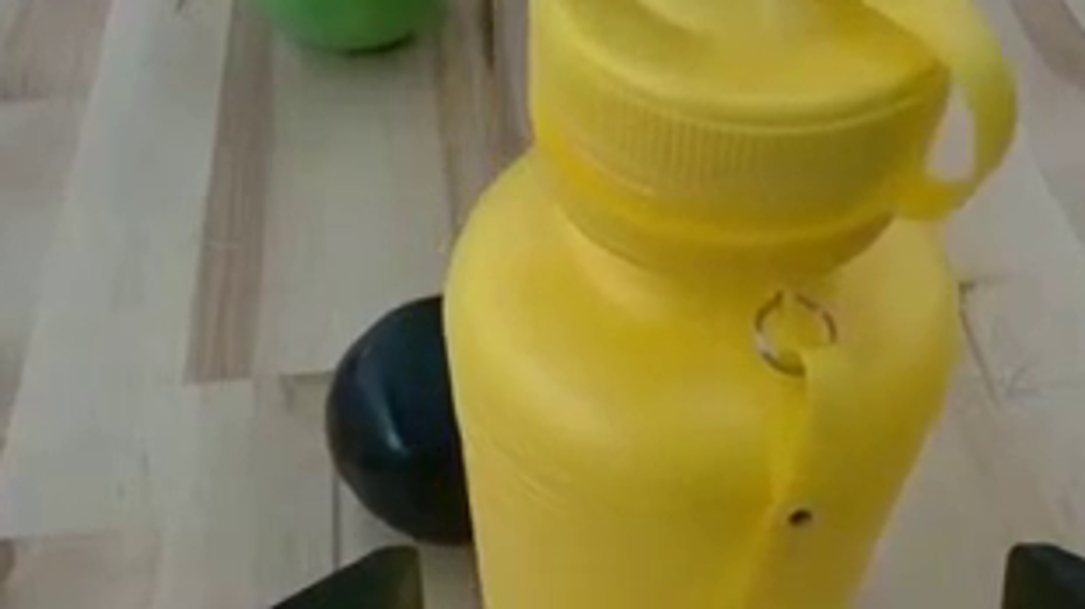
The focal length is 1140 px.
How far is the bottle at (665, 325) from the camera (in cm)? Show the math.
Real size ≈ 6.6 cm
Endpoints: (445, 288), (945, 374)
Size in pixels = √((945 − 445)² + (374 − 288)²) = 507 px
Depth = focal length × real size / size in pixels = 1140 × 6.6 / 507 = 14.8 cm
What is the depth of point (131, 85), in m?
0.383
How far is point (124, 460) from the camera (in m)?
0.292
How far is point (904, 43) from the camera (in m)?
0.112
